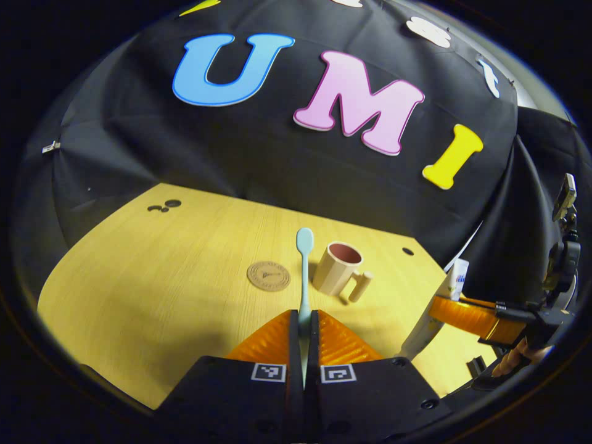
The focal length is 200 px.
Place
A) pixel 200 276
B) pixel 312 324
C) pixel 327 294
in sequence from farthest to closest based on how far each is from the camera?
pixel 327 294
pixel 200 276
pixel 312 324

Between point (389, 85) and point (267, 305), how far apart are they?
0.720 m

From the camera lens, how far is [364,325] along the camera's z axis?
0.316 m

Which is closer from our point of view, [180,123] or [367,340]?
[367,340]

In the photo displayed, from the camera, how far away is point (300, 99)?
0.449m

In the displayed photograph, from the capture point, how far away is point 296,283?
0.394 metres

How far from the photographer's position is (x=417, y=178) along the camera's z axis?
0.603m

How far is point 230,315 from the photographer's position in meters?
0.278

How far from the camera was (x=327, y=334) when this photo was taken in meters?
0.097

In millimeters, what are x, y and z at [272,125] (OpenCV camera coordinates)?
(-69, -313, 501)

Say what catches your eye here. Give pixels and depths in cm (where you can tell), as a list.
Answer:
- cup [337, 266]: 34.2 cm
- desktop [159, 277]: 29.2 cm
- round coaster [268, 275]: 39.1 cm
- pale blue toothbrush [304, 271]

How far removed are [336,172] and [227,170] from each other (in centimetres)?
35.2

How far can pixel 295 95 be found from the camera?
440mm

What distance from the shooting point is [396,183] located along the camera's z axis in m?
0.621

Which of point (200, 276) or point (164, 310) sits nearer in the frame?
point (164, 310)

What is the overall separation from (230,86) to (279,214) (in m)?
0.494

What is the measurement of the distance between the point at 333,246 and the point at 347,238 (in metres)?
0.264

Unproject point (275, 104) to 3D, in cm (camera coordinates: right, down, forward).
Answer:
(-6.0, -36.9, 45.6)
